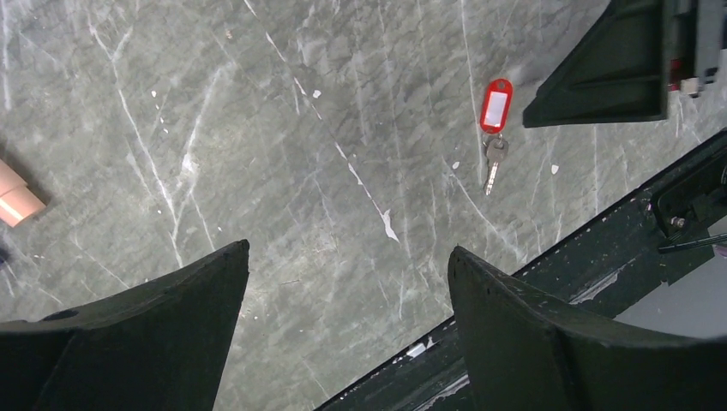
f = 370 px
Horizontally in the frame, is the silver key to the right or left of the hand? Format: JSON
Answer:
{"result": "right"}
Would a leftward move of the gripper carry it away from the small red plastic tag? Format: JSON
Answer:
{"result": true}
